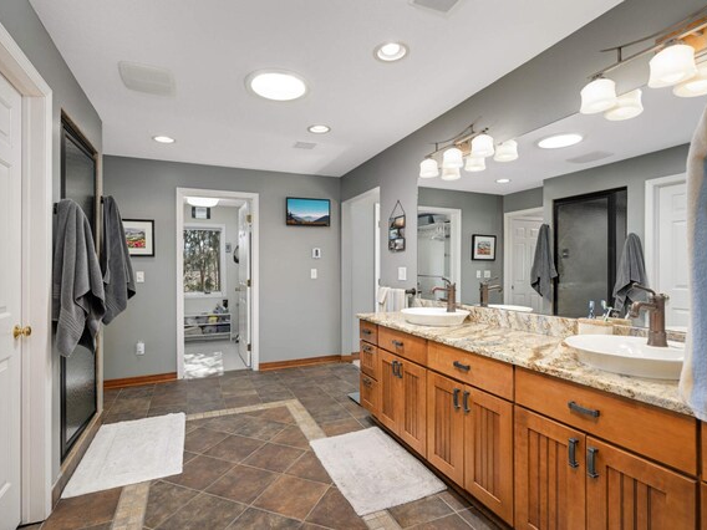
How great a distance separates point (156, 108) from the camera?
272 centimetres

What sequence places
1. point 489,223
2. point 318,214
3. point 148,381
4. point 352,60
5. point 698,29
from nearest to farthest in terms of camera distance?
point 698,29, point 352,60, point 489,223, point 148,381, point 318,214

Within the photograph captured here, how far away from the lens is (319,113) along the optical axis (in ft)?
9.30

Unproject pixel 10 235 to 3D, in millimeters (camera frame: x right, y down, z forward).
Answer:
(-1545, -132, 1641)

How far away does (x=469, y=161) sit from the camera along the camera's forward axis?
2.60 m

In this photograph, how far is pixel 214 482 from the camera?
2118mm

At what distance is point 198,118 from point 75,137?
0.87 meters

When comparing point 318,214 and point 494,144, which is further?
point 318,214

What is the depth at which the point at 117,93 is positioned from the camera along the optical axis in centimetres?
247

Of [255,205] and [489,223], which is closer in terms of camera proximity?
[489,223]

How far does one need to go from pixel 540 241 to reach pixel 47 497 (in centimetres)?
295

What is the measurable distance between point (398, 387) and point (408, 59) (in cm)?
199

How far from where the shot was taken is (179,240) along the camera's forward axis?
13.3 feet

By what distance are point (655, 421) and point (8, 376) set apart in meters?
2.49

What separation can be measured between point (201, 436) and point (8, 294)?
161 cm

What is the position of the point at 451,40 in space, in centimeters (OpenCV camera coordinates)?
(50, -115, 192)

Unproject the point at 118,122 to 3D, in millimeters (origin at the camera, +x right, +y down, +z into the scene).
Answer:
(-1890, -1148, 2953)

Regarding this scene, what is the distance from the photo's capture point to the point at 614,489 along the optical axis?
1.23 metres

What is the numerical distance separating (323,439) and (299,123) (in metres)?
2.43

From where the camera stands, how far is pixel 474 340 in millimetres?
1951

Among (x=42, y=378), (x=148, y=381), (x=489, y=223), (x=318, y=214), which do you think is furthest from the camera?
(x=318, y=214)

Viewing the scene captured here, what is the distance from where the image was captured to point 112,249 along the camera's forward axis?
8.99 feet

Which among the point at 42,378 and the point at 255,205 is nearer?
the point at 42,378
